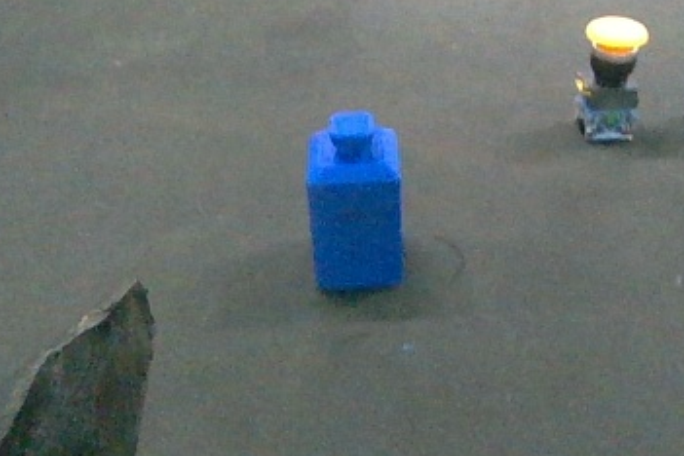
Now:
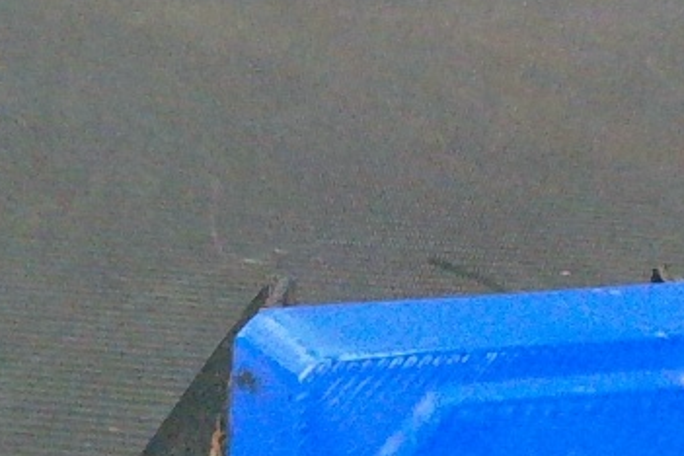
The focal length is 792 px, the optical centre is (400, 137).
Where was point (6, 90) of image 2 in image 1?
[64, 156]
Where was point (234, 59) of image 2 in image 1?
[205, 133]
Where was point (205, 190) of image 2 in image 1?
[194, 189]
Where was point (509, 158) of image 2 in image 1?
hidden
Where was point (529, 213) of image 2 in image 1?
hidden
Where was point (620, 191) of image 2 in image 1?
[432, 172]
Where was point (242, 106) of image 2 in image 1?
[212, 153]
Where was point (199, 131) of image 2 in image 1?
[187, 165]
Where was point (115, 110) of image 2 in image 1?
[135, 159]
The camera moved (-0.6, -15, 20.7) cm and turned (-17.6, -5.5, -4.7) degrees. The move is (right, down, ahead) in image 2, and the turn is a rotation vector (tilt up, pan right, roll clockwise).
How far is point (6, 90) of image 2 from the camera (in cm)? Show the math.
Match in image 1: (64, 156)
Lens distortion: small
Corrected for the turn = (64, 156) rotated by (17.6, 5.5, 4.7) degrees = (148, -115)
Shift in y = -115 - 90 = -205 px
Pixels from centre = -115 - 137 = -252 px
Depth = (focal length * move down - pixels from centre * move ahead) / shift = (792 * (-15) - (-252) * 20.7) / (-205) = (-11880 - (-5216.4)) / (-205) = -6663.6 / (-205) = 32.5 cm
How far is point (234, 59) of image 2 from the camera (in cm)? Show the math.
Match in image 1: (205, 133)
Lens distortion: small
Corrected for the turn = (205, 133) rotated by (17.6, 5.5, 4.7) degrees = (288, -130)
Shift in y = -130 - 59 = -189 px
Pixels from centre = -130 - 137 = -267 px
Depth = (focal length * move down - pixels from centre * move ahead) / shift = (792 * (-15) - (-267) * 20.7) / (-189) = (-11880 - (-5526.9)) / (-189) = -6353.1 / (-189) = 33.6 cm
